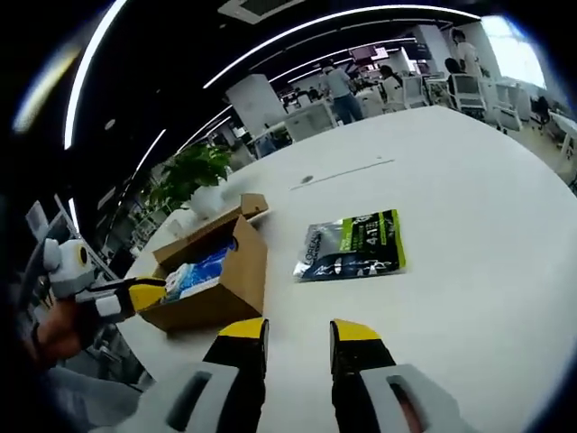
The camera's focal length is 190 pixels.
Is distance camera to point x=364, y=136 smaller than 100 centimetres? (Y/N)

Y.

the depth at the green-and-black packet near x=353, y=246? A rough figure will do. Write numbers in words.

Twenty-seven centimetres.

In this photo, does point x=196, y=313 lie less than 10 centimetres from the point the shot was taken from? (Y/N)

N.

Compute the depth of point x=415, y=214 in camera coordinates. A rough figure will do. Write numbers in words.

Twenty-six centimetres.

